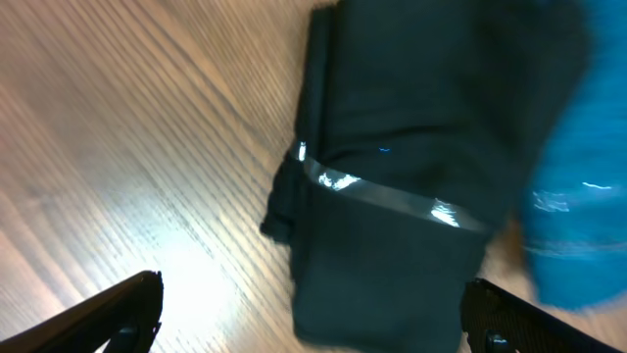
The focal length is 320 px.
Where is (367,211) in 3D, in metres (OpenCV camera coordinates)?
(0.034, 0.021, 0.203)

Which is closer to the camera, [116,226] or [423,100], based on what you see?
[423,100]

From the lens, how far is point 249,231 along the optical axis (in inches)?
9.83

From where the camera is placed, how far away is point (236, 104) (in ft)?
0.77

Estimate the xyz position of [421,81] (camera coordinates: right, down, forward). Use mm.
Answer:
(64, -57, 191)

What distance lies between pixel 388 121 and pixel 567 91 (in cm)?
10.5

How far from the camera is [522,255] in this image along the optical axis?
268 millimetres

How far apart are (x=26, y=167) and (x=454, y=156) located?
0.981 ft

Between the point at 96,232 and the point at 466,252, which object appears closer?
the point at 466,252

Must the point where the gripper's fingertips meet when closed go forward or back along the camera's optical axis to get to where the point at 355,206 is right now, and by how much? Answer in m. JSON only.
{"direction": "forward", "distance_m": 0.109}

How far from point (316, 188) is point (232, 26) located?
0.13 meters

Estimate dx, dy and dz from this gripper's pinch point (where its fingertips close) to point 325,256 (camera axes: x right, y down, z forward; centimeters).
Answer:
(0.8, 1.8, 11.3)

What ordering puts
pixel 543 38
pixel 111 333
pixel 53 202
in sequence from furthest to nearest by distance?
pixel 53 202 > pixel 543 38 > pixel 111 333

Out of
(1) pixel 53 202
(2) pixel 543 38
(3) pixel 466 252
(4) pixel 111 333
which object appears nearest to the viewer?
(4) pixel 111 333

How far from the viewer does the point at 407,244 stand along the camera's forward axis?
0.662 ft

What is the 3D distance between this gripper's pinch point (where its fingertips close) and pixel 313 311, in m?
0.14

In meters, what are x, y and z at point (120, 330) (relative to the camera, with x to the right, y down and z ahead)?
(-0.048, 0.038, 0.077)

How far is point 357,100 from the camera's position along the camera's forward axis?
197 millimetres

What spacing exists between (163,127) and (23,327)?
19.4 centimetres

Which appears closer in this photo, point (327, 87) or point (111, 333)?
point (111, 333)

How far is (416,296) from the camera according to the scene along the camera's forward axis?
0.21 meters

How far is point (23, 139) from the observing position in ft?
0.75

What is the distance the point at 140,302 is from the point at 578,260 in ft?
0.88

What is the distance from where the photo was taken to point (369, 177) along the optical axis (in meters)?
0.20

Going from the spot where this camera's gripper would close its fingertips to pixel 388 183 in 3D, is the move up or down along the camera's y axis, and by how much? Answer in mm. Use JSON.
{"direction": "up", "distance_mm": 30}

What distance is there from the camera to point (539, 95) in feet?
0.59

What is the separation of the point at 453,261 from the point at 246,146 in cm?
16.4
